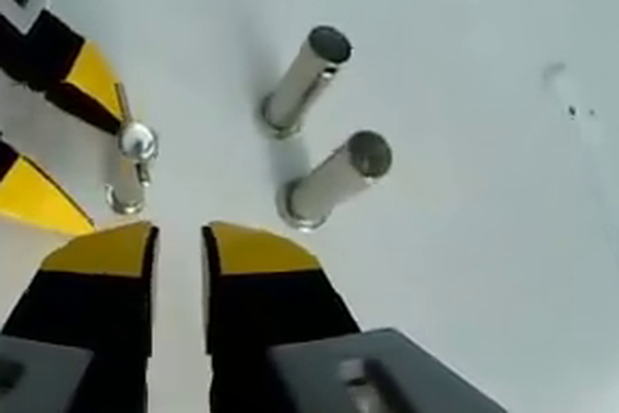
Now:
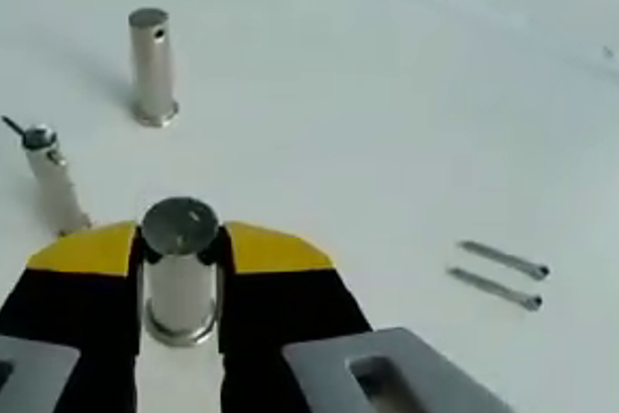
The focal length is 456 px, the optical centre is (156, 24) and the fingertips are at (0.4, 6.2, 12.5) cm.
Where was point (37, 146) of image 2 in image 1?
[128, 154]
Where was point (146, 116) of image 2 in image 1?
[271, 121]
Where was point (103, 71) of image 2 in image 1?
[259, 51]
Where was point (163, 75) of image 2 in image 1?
[309, 108]
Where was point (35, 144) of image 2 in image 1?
[127, 151]
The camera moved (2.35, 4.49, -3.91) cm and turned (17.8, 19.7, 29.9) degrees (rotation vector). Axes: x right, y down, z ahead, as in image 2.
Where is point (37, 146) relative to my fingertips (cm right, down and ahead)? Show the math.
Match in image 1: (128, 154)
Lens distortion: small
With the camera's turn undone = (128, 154) rotated by (-17.8, -19.7, -29.9) degrees = (79, 378)
Parallax in y = 378 − 146 = 232 px
Pixels from centre = 378 − 24 = 354 px
Depth = (focal length × move down − pixels from centre × move ahead) / parallax = (456 × 4.49 − 354 × (-3.91)) / 232 = (2047.44 − (-1384.14)) / 232 = 3431.58 / 232 = 14.8 cm
Right of the camera ≈ -4.1 cm
Down from the camera ≈ 4.2 cm
From the fingertips = (right, down, depth) − fingertips = (-4.1, 4.2, 14.8) − (0.4, 6.2, 12.5) = (-4.5, -2.0, 2.3) cm
Would closing now pinch that exact spot? no
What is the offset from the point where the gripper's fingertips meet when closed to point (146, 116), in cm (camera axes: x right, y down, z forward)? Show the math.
Match in image 1: (271, 121)
Lens distortion: small
With the camera's turn undone = (271, 121) rotated by (-17.8, -19.7, -29.9) degrees = (194, 234)
Parallax in y = 234 − 116 = 118 px
Pixels from centre = 234 − 24 = 210 px
Depth = (focal length × move down − pixels from centre × move ahead) / parallax = (456 × 4.49 − 210 × (-3.91)) / 118 = (2047.44 − (-821.1)) / 118 = 2868.54 / 118 = 24.3 cm
Right of the camera = (x − centre x) × depth / focal length = (146 − 156) × 24.3 / 456 = -0.5 cm
Down from the camera = (y − centre y) × depth / focal length = (116 − 24) × 24.3 / 456 = 4.9 cm
From the fingertips = (right, down, depth) − fingertips = (-0.5, 4.9, 24.3) − (0.4, 6.2, 12.5) = (-0.9, -1.3, 11.8) cm
Would closing now pinch that exact spot? no
